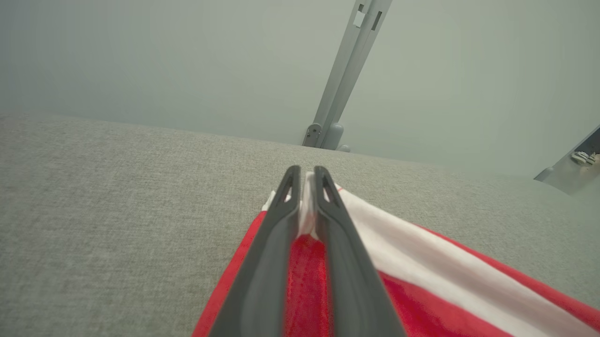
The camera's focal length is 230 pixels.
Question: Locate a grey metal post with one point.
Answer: column 342, row 79

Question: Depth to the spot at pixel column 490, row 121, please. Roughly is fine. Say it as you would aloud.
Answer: Twenty-six inches

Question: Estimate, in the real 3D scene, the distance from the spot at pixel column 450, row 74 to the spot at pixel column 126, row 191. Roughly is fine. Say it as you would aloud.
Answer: Twenty-six inches

